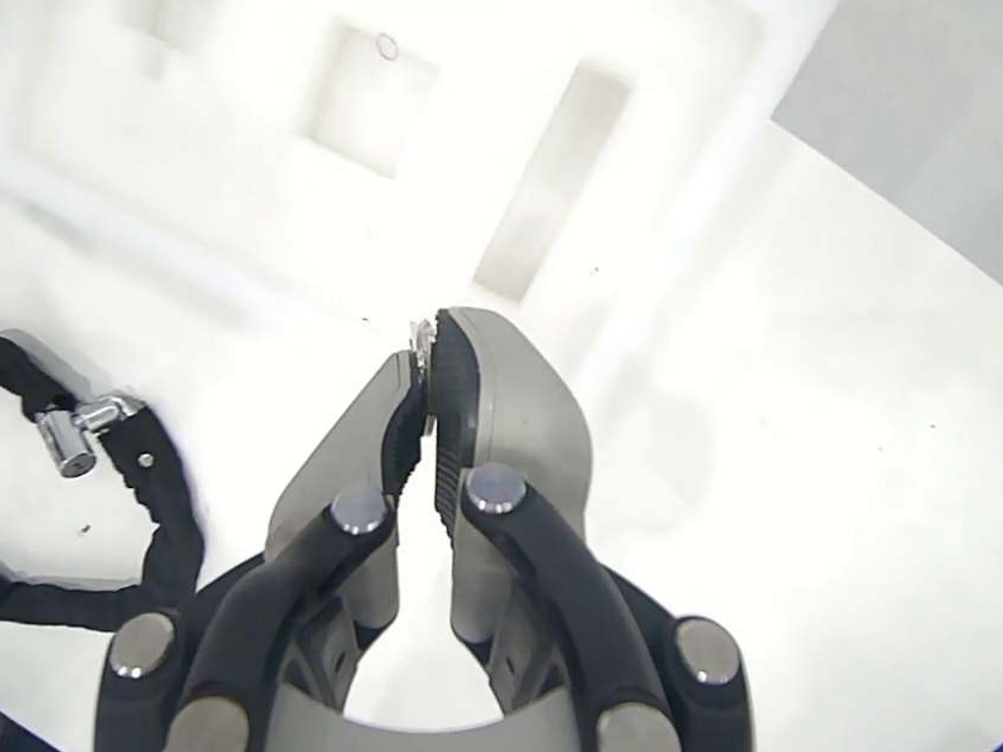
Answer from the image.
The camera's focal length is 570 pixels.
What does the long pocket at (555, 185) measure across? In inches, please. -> roughly 1.0 inches
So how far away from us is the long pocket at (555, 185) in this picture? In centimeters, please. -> roughly 22.9 centimeters
